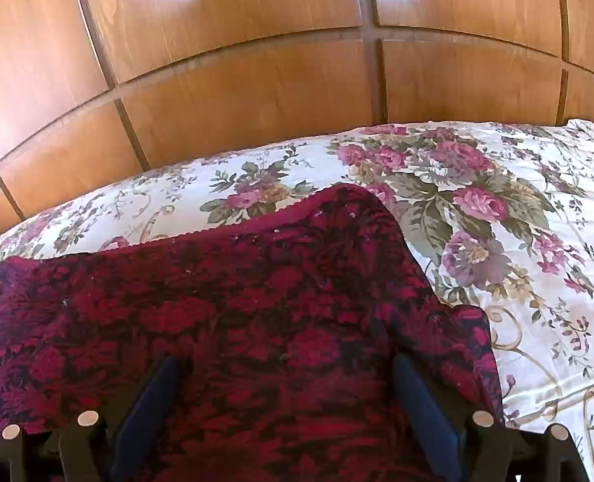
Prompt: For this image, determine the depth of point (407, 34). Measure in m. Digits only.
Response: 0.360

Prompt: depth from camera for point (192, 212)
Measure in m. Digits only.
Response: 0.286

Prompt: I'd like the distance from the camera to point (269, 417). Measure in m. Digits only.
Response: 0.102

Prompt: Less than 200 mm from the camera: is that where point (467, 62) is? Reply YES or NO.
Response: NO

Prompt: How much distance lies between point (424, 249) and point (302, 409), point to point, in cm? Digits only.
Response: 15.9

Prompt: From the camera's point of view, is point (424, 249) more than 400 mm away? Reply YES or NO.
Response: NO

